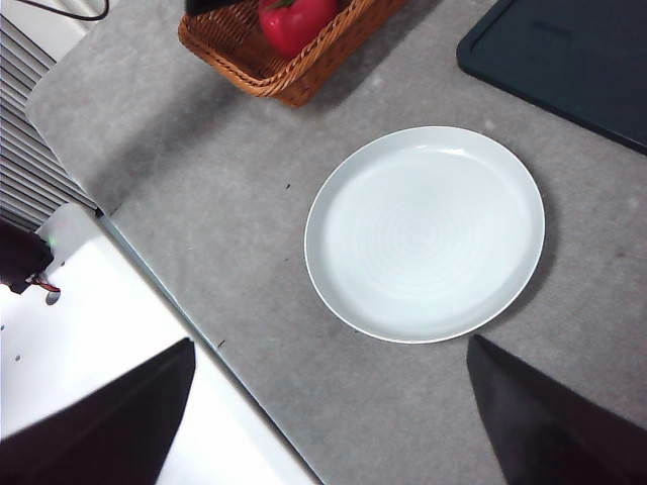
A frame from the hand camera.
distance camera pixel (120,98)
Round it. 59 centimeters
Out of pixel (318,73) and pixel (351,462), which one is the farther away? pixel (318,73)
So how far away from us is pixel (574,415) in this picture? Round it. 8 centimeters
